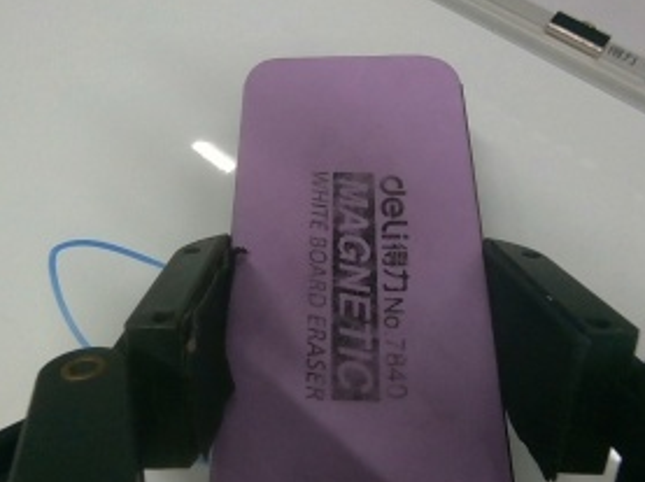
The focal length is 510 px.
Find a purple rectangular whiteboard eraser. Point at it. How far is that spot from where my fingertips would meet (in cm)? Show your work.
Where the fingertips would meet: pixel (344, 280), depth ≈ 11.2 cm
Purple rectangular whiteboard eraser: pixel (362, 441), depth ≈ 7.7 cm
Ahead = object depth - fingertip depth = 7.7 - 11.2 = -3.5 cm
Right of the fingertips ≈ 0.0 cm
Down from the fingertips ≈ 2.2 cm
Distance = √(ahead² + right² + down²) = √((-3.5)² + 0.0² + 2.2²) = 4.1 cm
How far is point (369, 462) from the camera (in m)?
0.076
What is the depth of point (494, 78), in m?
0.151
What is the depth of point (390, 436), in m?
0.077
